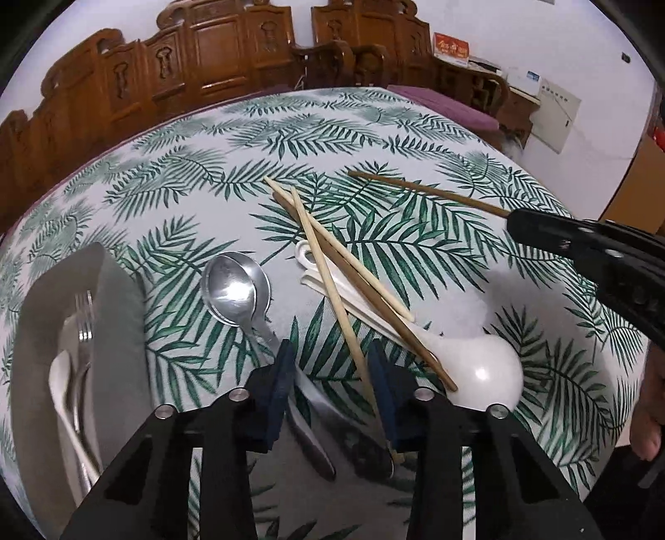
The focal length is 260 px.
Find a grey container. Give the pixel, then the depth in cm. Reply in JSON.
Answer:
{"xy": [121, 312], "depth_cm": 11.5}

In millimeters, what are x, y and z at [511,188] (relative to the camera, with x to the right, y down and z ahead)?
(237, -125, 261)

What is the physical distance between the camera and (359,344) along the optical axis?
144mm

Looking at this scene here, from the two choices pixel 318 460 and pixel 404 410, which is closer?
pixel 404 410

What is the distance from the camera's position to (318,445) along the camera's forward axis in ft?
0.363

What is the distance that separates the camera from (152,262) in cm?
17.6

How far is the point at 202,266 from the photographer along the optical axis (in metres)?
0.175

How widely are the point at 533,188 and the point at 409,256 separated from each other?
0.932 feet

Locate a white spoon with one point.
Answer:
(62, 382)

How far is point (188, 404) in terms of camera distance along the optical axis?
0.117m

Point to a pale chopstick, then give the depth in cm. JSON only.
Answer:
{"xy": [333, 299], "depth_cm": 15.4}

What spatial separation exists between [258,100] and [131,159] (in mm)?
300

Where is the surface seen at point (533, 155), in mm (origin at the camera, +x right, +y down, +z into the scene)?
(1328, -840, 1135)

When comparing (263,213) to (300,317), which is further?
(263,213)

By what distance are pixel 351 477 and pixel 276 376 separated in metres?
0.070

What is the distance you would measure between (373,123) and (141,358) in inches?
16.33

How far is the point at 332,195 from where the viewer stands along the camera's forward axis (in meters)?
0.224

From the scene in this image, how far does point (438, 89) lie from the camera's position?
1050 mm

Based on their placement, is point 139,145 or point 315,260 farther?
point 139,145

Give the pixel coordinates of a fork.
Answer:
(85, 320)

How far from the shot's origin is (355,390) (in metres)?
0.128
